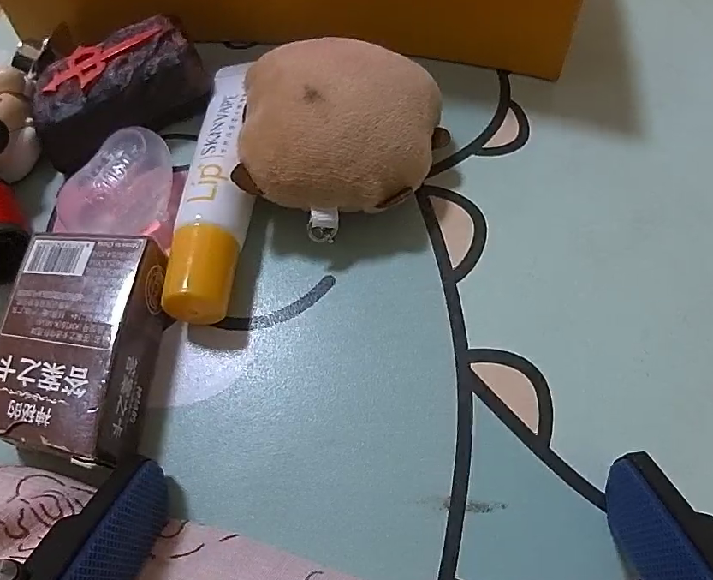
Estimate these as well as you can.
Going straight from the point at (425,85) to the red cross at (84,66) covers 10.9 centimeters.
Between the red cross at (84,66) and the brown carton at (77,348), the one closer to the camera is the brown carton.
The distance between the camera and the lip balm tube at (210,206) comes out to 12.7 centimeters.
